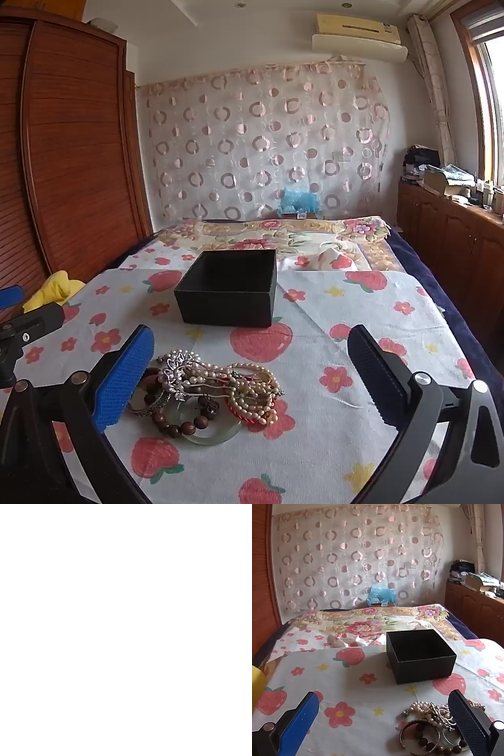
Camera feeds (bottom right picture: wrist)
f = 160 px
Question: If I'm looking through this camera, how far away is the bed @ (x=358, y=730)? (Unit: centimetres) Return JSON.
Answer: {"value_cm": 21.5}

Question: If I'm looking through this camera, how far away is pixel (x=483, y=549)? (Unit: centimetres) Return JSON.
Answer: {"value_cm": 167.3}

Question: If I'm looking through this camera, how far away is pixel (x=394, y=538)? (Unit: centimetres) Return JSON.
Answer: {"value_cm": 188.6}

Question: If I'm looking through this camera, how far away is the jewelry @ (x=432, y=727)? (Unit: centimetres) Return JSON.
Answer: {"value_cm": 19.3}

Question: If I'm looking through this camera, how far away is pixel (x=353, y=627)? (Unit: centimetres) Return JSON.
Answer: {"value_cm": 123.5}

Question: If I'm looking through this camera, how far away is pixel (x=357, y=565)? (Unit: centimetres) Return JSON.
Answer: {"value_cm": 199.8}

